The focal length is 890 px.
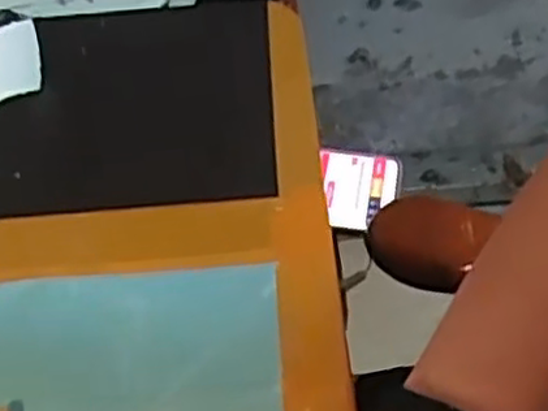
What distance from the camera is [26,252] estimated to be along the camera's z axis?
441mm

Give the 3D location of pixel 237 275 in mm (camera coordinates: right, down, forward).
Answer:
(-18, 35, 434)

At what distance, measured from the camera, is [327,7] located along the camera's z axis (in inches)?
45.26

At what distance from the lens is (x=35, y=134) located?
511 mm

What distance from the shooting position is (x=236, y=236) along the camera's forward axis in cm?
44.4

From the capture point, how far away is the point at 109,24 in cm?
58.1

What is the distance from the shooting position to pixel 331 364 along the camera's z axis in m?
0.389

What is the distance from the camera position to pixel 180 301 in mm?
427

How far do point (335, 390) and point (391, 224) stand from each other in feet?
0.686

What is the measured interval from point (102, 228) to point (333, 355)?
0.140m

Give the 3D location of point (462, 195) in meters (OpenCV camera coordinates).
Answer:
(0.281, -0.013, 1.339)

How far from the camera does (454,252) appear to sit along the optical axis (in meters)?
0.545

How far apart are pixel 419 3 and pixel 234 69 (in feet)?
2.301

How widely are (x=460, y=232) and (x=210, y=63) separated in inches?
7.19

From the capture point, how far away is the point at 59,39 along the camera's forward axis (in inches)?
22.41

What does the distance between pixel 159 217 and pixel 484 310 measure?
19.3 centimetres

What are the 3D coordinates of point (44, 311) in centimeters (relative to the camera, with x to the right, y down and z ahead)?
(-11.0, 5.1, 42.1)
